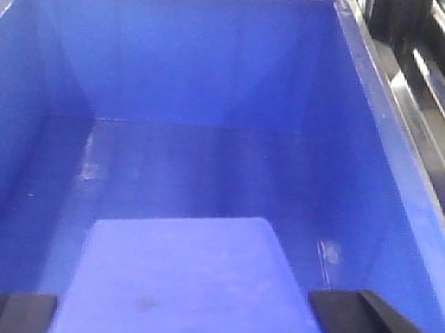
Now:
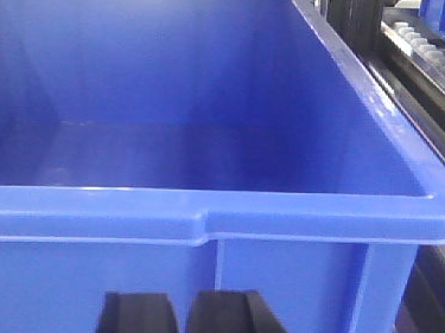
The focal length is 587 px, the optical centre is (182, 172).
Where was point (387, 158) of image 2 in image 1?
[425, 293]
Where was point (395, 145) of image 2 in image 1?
[435, 286]
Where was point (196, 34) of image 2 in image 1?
[237, 42]
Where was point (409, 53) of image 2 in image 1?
out of view
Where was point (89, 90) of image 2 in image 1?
[125, 90]
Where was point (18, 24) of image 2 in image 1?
[56, 23]
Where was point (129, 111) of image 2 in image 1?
[164, 112]
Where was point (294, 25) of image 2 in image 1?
[341, 54]
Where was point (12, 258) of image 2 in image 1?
out of view
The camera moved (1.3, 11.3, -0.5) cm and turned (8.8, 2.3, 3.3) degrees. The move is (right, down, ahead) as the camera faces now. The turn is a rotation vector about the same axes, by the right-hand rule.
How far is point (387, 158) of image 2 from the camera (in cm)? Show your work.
Match in image 1: (425, 293)
Lens distortion: small
Corrected for the turn = (425, 293) rotated by (-8.8, -2.3, -3.3) degrees = (417, 374)
Parallax in y = 374 - 158 = 216 px
Pixels from centre = 374 - 172 = 202 px
Depth = (focal length * move down - pixels from centre * move ahead) / parallax = (587 * 11.3 - 202 * (-0.5)) / 216 = (6633.1 - (-101)) / 216 = 6734.1 / 216 = 31.2 cm
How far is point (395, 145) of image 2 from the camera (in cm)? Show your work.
Match in image 1: (435, 286)
Lens distortion: small
Corrected for the turn = (435, 286) rotated by (-8.8, -2.3, -3.3) degrees = (426, 366)
Parallax in y = 366 - 145 = 221 px
Pixels from centre = 366 - 172 = 194 px
Depth = (focal length * move down - pixels from centre * move ahead) / parallax = (587 * 11.3 - 194 * (-0.5)) / 221 = (6633.1 - (-97)) / 221 = 6730.1 / 221 = 30.5 cm
